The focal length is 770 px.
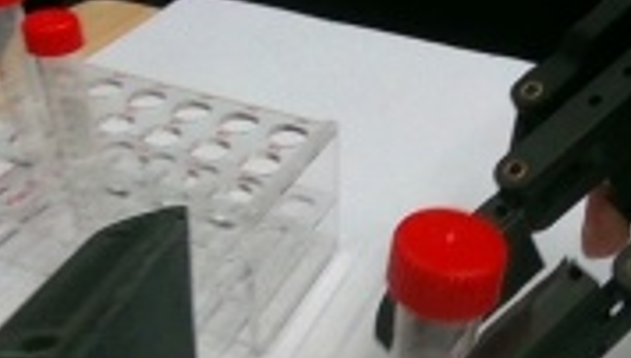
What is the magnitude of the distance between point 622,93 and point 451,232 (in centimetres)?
6.2

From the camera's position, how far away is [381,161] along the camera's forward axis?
1.454 feet

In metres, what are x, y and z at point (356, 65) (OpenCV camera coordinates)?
(0.029, -0.077, 0.535)

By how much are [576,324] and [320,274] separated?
22.6 cm

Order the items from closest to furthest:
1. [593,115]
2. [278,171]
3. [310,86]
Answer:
[593,115] → [278,171] → [310,86]

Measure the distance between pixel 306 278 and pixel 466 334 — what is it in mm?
218

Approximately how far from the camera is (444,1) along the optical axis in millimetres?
1031

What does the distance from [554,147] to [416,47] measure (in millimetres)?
395

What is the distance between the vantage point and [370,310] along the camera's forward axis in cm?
34.7

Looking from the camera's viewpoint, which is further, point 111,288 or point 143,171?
point 143,171

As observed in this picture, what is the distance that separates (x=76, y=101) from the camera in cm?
31.0

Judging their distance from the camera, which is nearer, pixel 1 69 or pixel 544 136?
pixel 544 136

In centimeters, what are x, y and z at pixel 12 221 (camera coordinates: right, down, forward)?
(-14.6, 2.1, 38.5)

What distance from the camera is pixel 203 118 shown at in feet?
1.143

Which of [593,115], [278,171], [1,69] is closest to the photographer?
[593,115]

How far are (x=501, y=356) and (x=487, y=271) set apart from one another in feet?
0.065

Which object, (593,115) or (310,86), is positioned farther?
(310,86)

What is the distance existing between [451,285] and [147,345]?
66mm

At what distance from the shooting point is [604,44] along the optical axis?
0.185m

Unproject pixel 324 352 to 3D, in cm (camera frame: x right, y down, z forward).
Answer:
(0.4, 7.5, 32.7)

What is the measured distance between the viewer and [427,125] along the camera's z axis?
0.473 meters

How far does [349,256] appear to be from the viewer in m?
0.377

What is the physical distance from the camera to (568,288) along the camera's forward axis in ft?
0.476
